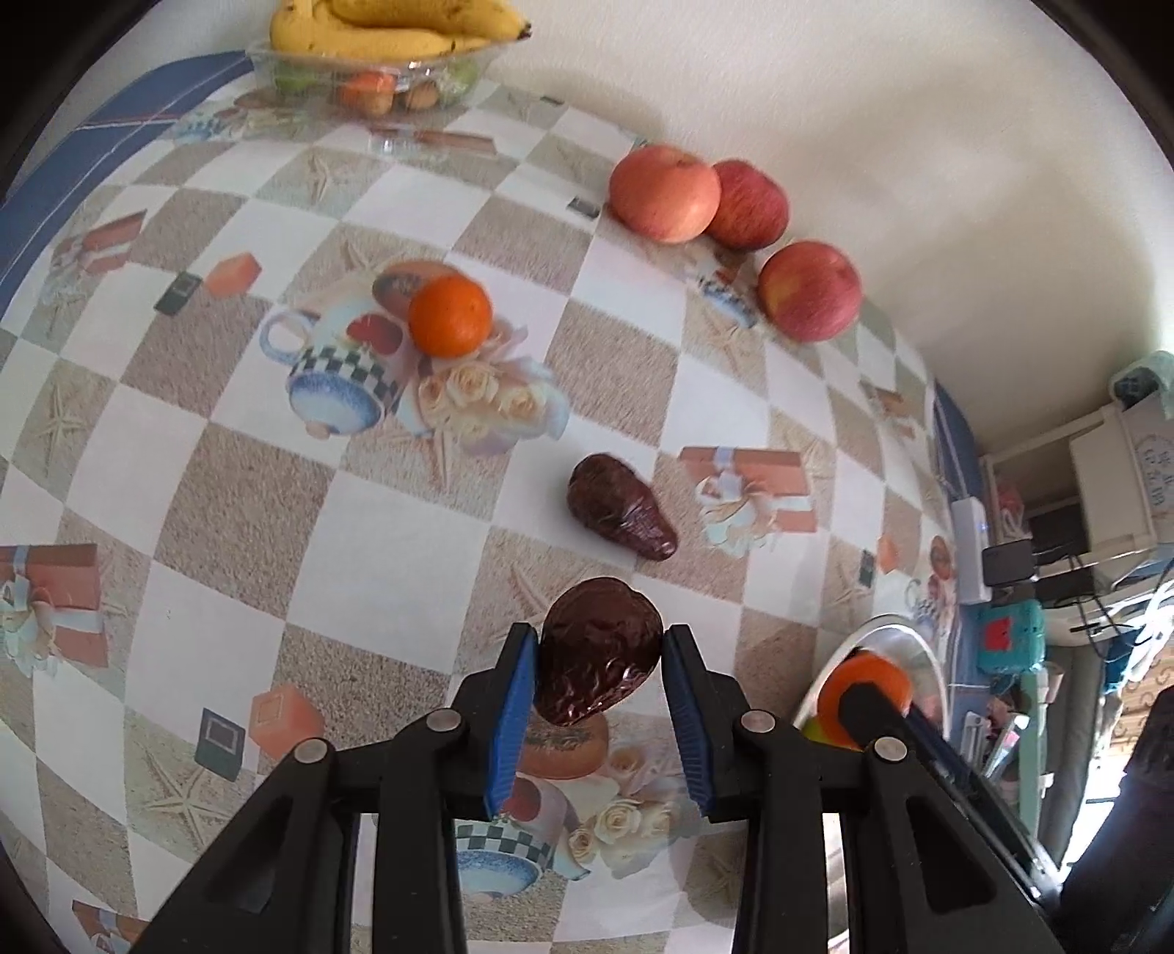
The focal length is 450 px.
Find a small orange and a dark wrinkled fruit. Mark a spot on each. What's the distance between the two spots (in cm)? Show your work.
Small orange: pixel (450, 312), depth ≈ 15.8 cm
Dark wrinkled fruit: pixel (609, 498), depth ≈ 16.8 cm
Difference in the image plane ≈ 9.6 cm
Depth difference = 16.8 - 15.8 = 1.0 cm
Straight-line distance = √(difference in the image plane² + depth difference²) = √(9.6² + 1.0²) = 9.7 cm
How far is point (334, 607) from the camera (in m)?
0.14
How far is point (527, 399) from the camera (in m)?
0.20
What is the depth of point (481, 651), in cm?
16.3
